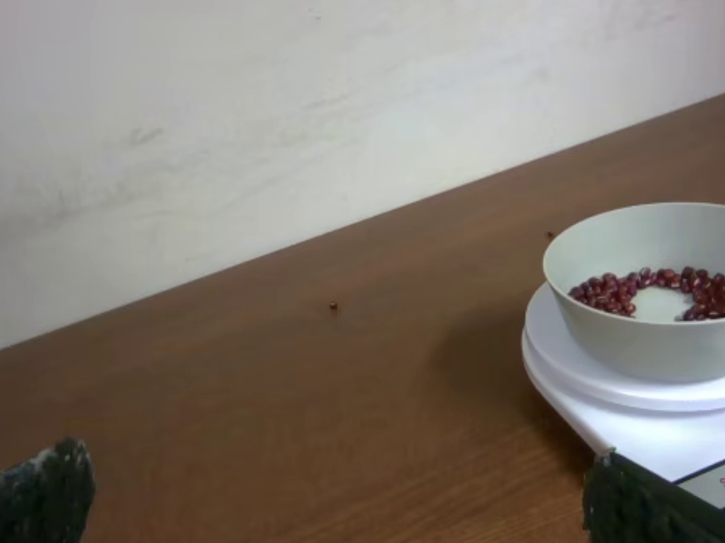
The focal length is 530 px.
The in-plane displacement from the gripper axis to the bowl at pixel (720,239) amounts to 21.1 cm to the right and 3.1 cm down.
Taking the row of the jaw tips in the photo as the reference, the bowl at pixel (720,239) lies above it.
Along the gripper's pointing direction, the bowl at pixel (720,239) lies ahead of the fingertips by 20.8 cm.
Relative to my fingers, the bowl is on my right.
